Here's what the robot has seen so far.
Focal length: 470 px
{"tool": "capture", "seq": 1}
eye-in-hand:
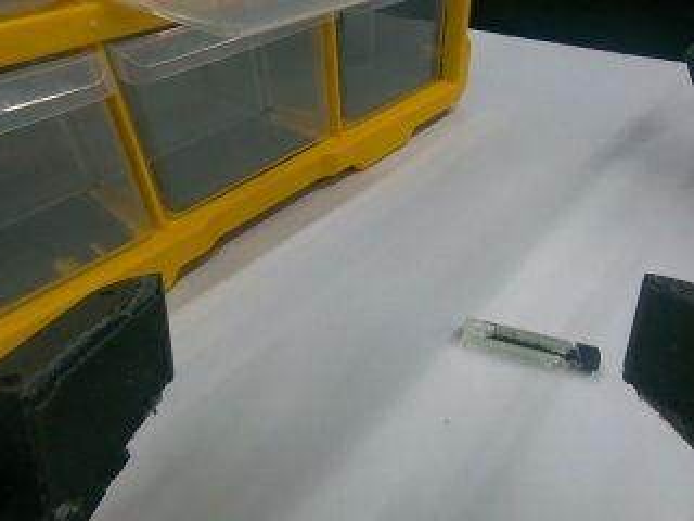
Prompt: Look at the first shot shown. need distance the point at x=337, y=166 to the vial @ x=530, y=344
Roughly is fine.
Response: around 15 centimeters

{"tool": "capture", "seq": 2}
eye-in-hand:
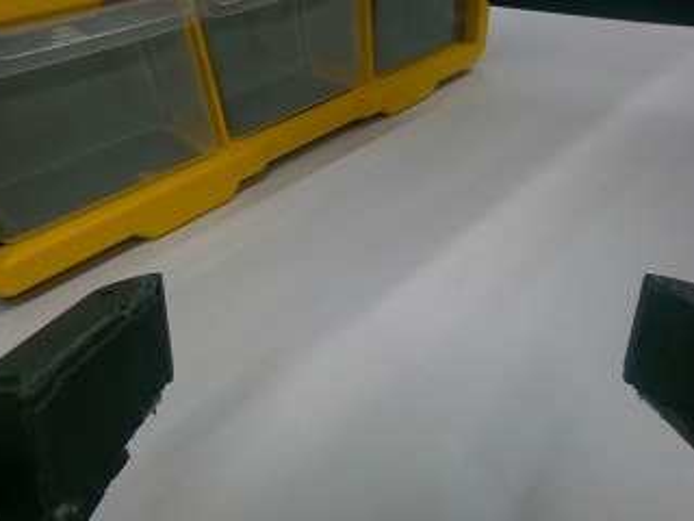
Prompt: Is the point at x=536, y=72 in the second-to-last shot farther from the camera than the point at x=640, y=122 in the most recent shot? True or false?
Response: true

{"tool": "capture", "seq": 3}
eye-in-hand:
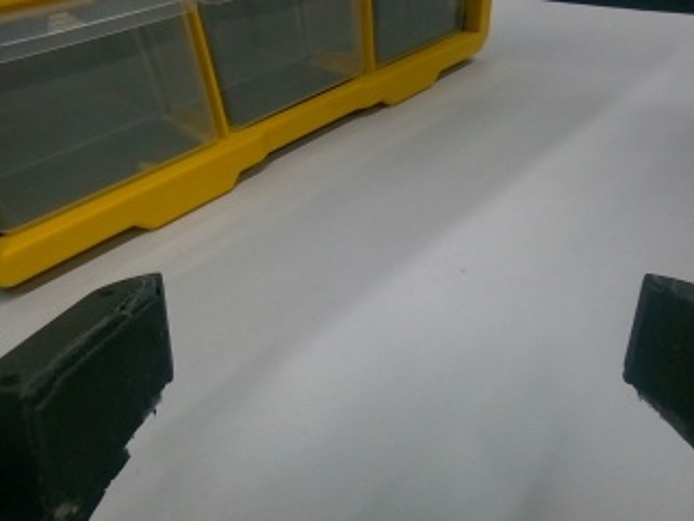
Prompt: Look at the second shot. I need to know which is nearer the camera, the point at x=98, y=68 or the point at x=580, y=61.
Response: the point at x=98, y=68

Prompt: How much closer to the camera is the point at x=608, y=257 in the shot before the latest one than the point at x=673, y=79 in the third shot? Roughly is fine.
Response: 13 centimeters

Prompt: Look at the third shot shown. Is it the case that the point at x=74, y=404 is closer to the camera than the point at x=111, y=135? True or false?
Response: true

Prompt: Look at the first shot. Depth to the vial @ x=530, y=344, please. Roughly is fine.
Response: around 19 centimeters

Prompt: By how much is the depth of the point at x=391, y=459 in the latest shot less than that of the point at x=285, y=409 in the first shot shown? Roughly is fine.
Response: 3 centimeters

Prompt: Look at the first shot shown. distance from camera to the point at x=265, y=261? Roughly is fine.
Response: around 24 centimeters

